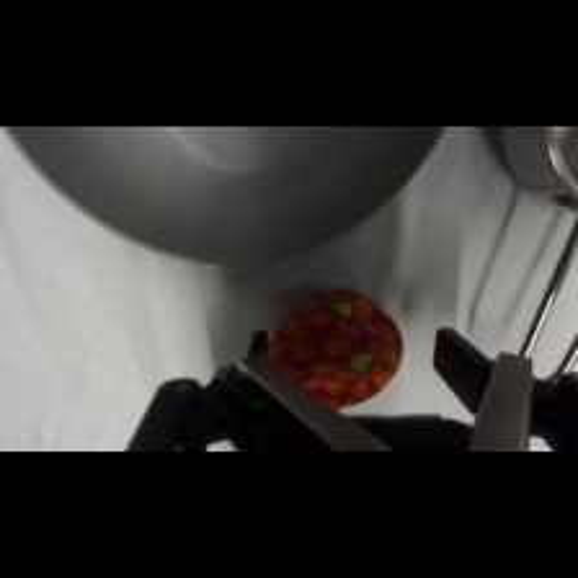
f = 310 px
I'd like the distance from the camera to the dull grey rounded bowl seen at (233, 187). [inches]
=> 6.5 inches
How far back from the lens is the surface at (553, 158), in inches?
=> 5.1 inches
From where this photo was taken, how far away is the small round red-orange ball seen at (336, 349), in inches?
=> 6.0 inches
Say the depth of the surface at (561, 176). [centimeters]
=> 13.1 centimeters
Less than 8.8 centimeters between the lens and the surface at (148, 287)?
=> no
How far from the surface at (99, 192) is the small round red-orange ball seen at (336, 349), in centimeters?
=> 12.4 centimeters
